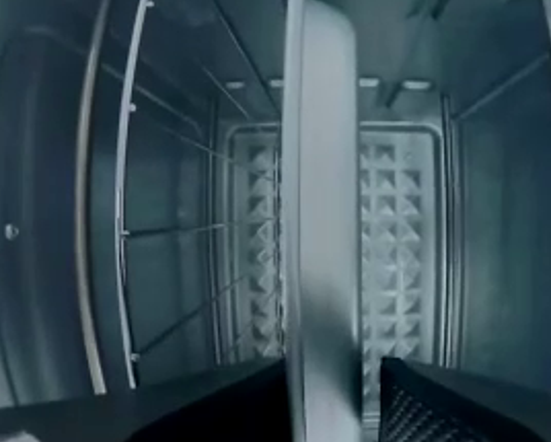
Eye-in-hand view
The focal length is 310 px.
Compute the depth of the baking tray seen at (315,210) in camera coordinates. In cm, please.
8.7 centimetres
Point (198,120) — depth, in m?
0.242 metres
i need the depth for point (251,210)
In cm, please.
29.2 centimetres
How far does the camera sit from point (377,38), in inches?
5.3 inches
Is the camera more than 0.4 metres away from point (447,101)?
no
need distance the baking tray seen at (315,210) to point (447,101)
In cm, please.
19.1 centimetres
